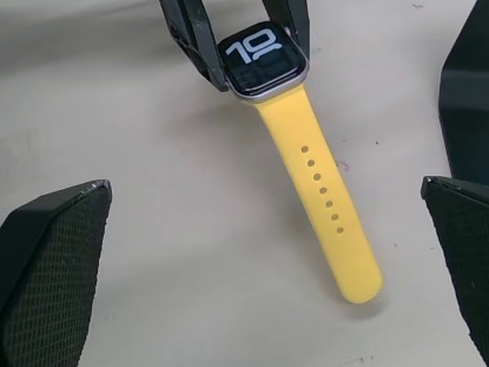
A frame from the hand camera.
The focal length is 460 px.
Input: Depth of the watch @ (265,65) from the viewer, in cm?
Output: The depth is 19.9 cm.
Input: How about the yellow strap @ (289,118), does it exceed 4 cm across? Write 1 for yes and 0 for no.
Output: 0
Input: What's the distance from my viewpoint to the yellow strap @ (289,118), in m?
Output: The depth is 0.197 m.
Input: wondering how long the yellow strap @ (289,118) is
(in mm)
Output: I'd say 100 mm.
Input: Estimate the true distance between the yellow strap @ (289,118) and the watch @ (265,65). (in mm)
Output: roughly 25 mm
